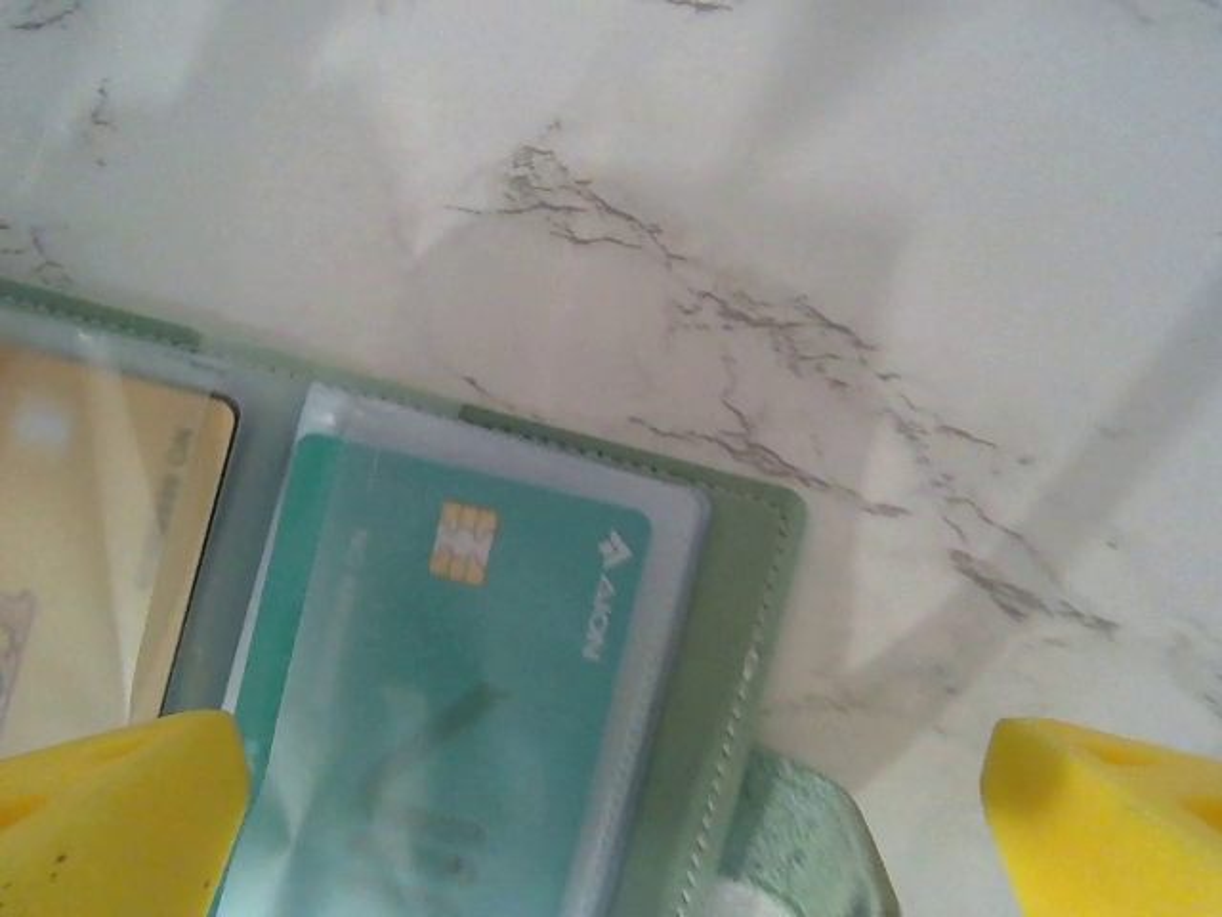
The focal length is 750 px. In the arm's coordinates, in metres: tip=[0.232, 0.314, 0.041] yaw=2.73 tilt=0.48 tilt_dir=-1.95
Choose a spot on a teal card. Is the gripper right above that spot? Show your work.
Teal card: pixel (426, 702)
Going straight down, the gripper lands at: (618, 710)
Gap right in the image ≈ -0.029 m
Gap up in the image ≈ 0.002 m
Image right, in the arm's axes = (cos(yaw), sin(yaw)) = (cos(2.73), sin(2.73)) = (-0.916, 0.400)
Image up, in the arm's axes = (-sin(yaw), cos(yaw)) = (-0.400, -0.916)
Move = gap right × image right + gap up × image up = -0.029 × (-0.916, 0.400) + 0.002 × (-0.400, -0.916) = (0.026, -0.013) m
Goal = tip + move = (0.232, 0.314) + (0.026, -0.013) = (0.258, 0.301) m
Distance to move = √(0.026² + (-0.013)²) = 0.029 m
Lined up (within 0.02 m)? 0.029 ≥ 0.02, so no
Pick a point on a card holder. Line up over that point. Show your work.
Card holder: pixel (707, 707)
Going straight down, the gripper lands at: (618, 710)
Gap right in the image ≈ 0.014 m
Gap up in the image ≈ -0.002 m
Image right, in the arm's axes = (cos(yaw), sin(yaw)) = (cos(2.73), sin(2.73)) = (-0.916, 0.400)
Image up, in the arm's axes = (-sin(yaw), cos(yaw)) = (-0.400, -0.916)
Move = gap right × image right + gap up × image up = 0.014 × (-0.916, 0.400) + (-0.002) × (-0.400, -0.916) = (-0.012, 0.007) m
Goal = tip + move = (0.232, 0.314) + (-0.012, 0.007) = (0.220, 0.321) m
Distance to move = √((-0.012)² + 0.007²) = 0.014 m
Lined up before moving (within 0.02 m)? 0.014 < 0.02, so yes
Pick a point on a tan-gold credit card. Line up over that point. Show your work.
Tan-gold credit card: pixel (111, 457)
Going straight down, the gripper lands at: (618, 710)
Gap right in the image ≈ -0.084 m
Gap up in the image ≈ 0.039 m
Image right, in the arm's axes = (cos(yaw), sin(yaw)) = (cos(2.73), sin(2.73)) = (-0.916, 0.400)
Image up, in the arm's axes = (-sin(yaw), cos(yaw)) = (-0.400, -0.916)
Move = gap right × image right + gap up × image up = -0.084 × (-0.916, 0.400) + 0.039 × (-0.400, -0.916) = (0.061, -0.069) m
Goal = tip + move = (0.232, 0.314) + (0.061, -0.069) = (0.293, 0.245) m
Distance to move = √(0.061² + (-0.069)²) = 0.092 m
Lined up before moving (within 0.02 m)? 0.092 ≥ 0.02, so no
